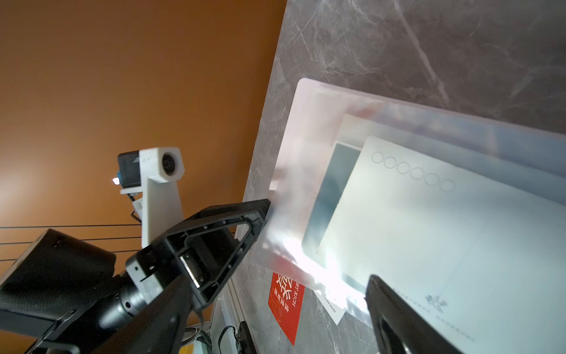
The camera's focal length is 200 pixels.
Quick check: how far is the surface at (x=192, y=179) from the surface at (x=151, y=194)? I get 36.1 centimetres.
how far away is the surface at (x=151, y=194) from the camera in this shot The surface at (x=151, y=194) sits about 17.8 centimetres away.
Which has the larger distance to the camera, the surface at (x=499, y=57) or the surface at (x=141, y=304)? The surface at (x=141, y=304) is more distant.
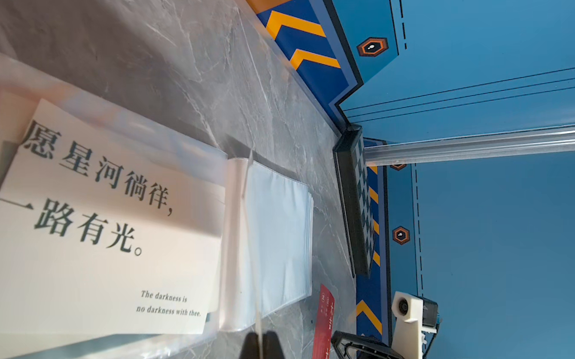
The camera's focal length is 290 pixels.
Quick check: how far is the surface at (x=458, y=131) from the surface at (x=569, y=199)? I get 25.9 centimetres.
how far away is the surface at (x=105, y=13) from the camera in this shot The surface at (x=105, y=13) sits about 17.2 centimetres away.
Which has the larger distance to the camera, the surface at (x=271, y=99) or the surface at (x=458, y=131)? The surface at (x=458, y=131) is more distant.
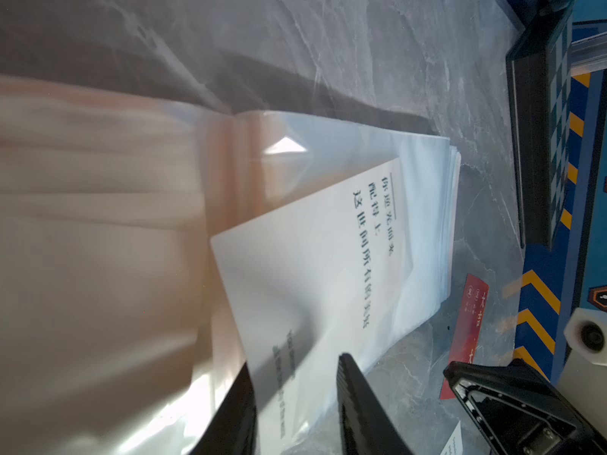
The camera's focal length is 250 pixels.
Quick check: how far is the surface at (x=145, y=404) from the surface at (x=582, y=376)? I get 30.8 centimetres.
how far away is the surface at (x=145, y=404) from the camera in this shot The surface at (x=145, y=404) sits about 8.6 centimetres away.
Which has the larger distance to the camera, the surface at (x=553, y=72) or the surface at (x=317, y=140)? The surface at (x=553, y=72) is more distant.
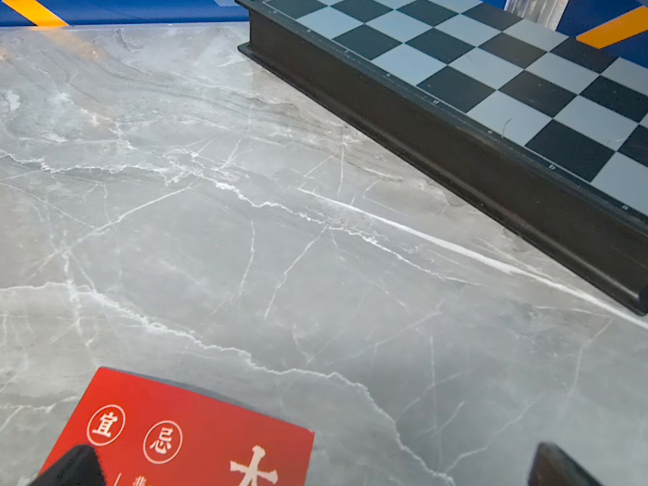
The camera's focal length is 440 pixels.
Quick check: how far is the surface at (x=524, y=301) from the surface at (x=162, y=462)? I get 17.4 centimetres.
how far away is the surface at (x=129, y=349) from the camera in this shot The surface at (x=129, y=349) sits about 18.8 centimetres away.
Which has the larger distance to the camera, the surface at (x=364, y=187) or the surface at (x=524, y=301)? The surface at (x=364, y=187) is more distant.
